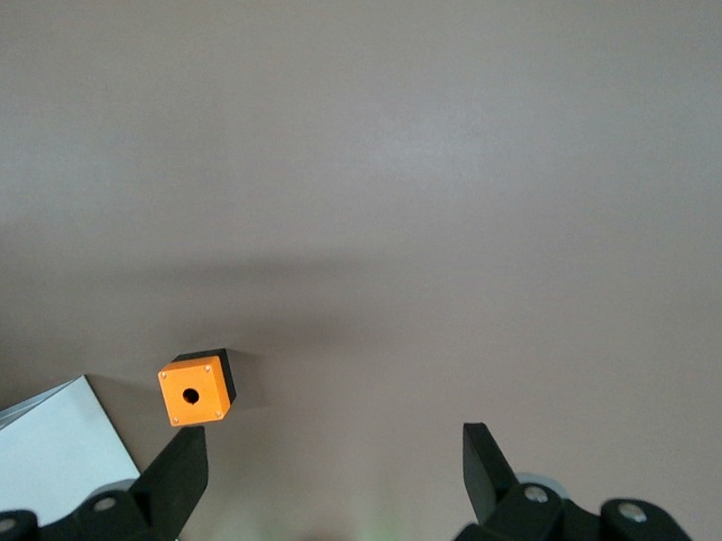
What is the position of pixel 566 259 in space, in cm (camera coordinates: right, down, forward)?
(28.0, -1.7, 59.9)

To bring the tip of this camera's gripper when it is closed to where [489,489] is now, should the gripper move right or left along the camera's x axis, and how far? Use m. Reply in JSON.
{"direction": "right", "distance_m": 0.045}

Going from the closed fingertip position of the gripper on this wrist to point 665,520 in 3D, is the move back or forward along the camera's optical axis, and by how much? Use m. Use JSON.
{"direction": "back", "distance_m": 0.073}

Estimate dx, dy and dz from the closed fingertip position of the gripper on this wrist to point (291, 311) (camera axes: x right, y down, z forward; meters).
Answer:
(-0.090, -0.004, 0.450)

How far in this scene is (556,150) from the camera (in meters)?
0.572

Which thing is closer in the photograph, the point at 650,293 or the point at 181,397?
the point at 181,397

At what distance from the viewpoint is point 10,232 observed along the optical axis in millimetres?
594

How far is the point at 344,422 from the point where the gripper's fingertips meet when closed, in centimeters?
50.7

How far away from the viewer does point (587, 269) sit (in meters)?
0.601

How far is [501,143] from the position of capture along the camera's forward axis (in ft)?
1.873

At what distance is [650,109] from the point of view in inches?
22.13

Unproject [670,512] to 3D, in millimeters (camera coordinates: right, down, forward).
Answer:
(474, 371, 669)

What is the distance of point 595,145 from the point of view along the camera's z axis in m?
0.571

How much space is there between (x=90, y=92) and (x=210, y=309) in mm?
322

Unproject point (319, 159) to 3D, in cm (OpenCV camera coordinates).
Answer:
(-5.8, -14.9, 57.6)

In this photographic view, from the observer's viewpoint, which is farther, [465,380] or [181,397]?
[465,380]

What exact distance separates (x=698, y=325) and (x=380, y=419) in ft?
1.555

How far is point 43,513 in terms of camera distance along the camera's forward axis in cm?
48.1

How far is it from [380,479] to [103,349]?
452 millimetres

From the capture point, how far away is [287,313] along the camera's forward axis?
0.614 meters

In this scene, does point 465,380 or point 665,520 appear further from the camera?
point 465,380

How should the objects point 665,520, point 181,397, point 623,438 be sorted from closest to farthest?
point 665,520, point 181,397, point 623,438

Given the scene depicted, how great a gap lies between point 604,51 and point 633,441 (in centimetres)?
55.3

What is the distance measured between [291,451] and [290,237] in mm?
322

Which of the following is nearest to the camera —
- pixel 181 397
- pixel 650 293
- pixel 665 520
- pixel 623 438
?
pixel 665 520

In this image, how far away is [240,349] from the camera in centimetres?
62.4

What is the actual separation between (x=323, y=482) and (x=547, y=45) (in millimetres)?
687
